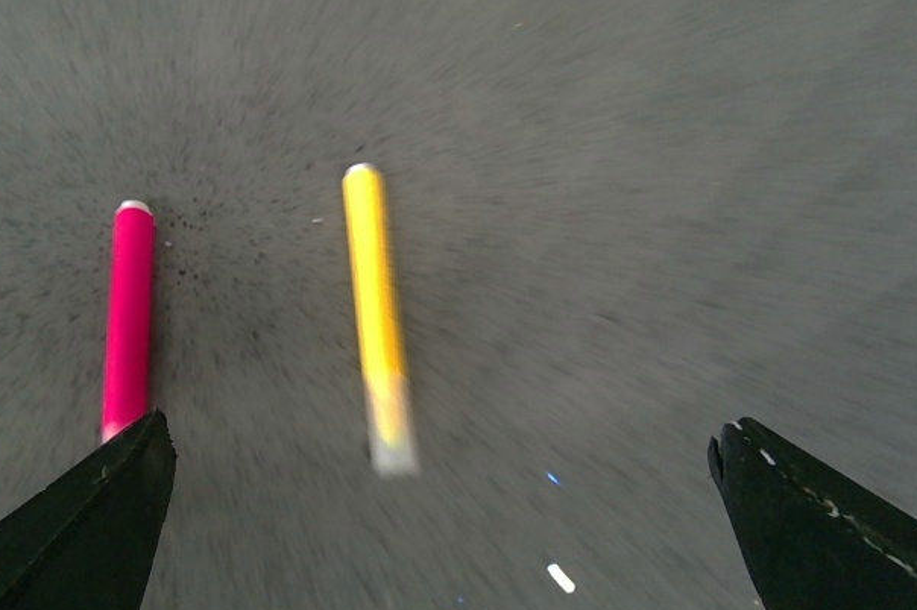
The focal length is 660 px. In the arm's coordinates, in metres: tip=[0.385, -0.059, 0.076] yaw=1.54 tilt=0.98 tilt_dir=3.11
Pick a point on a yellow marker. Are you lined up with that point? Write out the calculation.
Yellow marker: at (378, 293)
Spot straight below the gripper: (394, 545)
Gap right in the image: about -0.008 m
Gap up in the image: about 0.098 m
Image right, in the arm's axes = (cos(yaw), sin(yaw)) = (cos(1.54), sin(1.54)) = (0.031, 1.000)
Image up, in the arm's axes = (-sin(yaw), cos(yaw)) = (-1.000, 0.031)
Move = gap right * image right + gap up * image up = -0.008 * (0.031, 1.000) + 0.098 * (-1.000, 0.031) = (-0.098, -0.005) m
Goal = tip + move = (0.385, -0.059) + (-0.098, -0.005) = (0.287, -0.064) m
Length of the move = sqrt((-0.098)^2 + (-0.005)^2) = 0.098 m
Lined up (within 0.02 m)? 0.098 >= 0.02, so no
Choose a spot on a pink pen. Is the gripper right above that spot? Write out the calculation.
Pink pen: at (131, 316)
Spot straight below the gripper: (394, 545)
Gap right in the image: about -0.108 m
Gap up in the image: about 0.085 m
Image right, in the arm's axes = (cos(yaw), sin(yaw)) = (cos(1.54), sin(1.54)) = (0.031, 1.000)
Image up, in the arm's axes = (-sin(yaw), cos(yaw)) = (-1.000, 0.031)
Move = gap right * image right + gap up * image up = -0.108 * (0.031, 1.000) + 0.085 * (-1.000, 0.031) = (-0.088, -0.105) m
Goal = tip + move = (0.385, -0.059) + (-0.088, -0.105) = (0.297, -0.164) m
Length of the move = sqrt((-0.088)^2 + (-0.105)^2) = 0.137 m
Lined up (within 0.02 m)? 0.137 >= 0.02, so no
